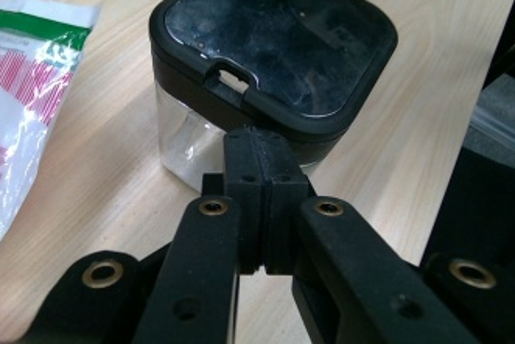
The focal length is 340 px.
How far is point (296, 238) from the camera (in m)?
0.079
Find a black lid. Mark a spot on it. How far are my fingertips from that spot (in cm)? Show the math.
Where the fingertips would meet: at (259, 176), depth ~ 11.2 cm
Black lid: at (280, 28), depth ~ 11.0 cm
Ahead = object depth - fingertip depth = 11.0 - 11.2 = -0.2 cm
Right of the fingertips ~ 0.7 cm
Down from the fingertips ~ -4.9 cm
Distance = sqrt(ahead**2 + right**2 + down**2) = sqrt((-0.2)**2 + 0.7**2 + (-4.9)**2) = 5.0 cm
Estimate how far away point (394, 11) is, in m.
0.280
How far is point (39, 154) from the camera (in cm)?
13.2
